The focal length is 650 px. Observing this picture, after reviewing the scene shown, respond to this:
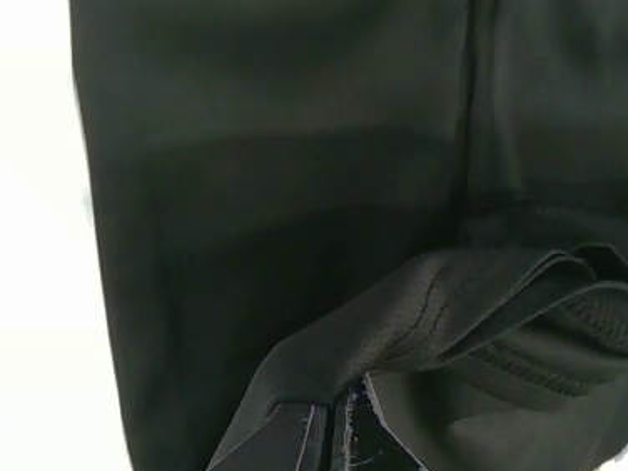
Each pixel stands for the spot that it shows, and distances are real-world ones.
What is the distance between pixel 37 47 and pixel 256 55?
0.170 feet

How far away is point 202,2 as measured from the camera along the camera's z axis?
0.543 ft

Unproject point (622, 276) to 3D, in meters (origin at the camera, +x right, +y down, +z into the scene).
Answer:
(0.084, 0.011, 0.169)

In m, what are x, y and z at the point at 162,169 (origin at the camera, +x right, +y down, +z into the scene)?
(-0.040, -0.017, 0.178)

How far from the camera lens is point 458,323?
0.508 feet

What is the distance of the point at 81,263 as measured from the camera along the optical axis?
18.0 centimetres

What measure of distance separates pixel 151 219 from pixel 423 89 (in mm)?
87

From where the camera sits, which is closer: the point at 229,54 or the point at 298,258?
the point at 229,54

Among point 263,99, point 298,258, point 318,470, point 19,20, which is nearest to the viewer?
point 318,470

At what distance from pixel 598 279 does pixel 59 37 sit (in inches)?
5.74

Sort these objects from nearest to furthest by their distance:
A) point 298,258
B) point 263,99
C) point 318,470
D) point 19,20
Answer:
point 318,470, point 19,20, point 263,99, point 298,258

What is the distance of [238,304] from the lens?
199mm

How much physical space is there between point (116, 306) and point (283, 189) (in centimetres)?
5.7

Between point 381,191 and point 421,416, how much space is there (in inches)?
2.86

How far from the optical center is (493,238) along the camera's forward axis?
7.74 inches

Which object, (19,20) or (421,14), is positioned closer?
(19,20)

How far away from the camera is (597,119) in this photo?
218mm

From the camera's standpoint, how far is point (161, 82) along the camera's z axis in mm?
170

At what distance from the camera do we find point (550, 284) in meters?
0.162

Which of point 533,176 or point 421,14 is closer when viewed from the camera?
point 421,14

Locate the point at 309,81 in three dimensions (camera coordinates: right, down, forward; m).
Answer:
(-0.001, -0.042, 0.182)

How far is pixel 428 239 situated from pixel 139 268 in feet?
0.294

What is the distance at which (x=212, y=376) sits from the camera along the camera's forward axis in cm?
20.4
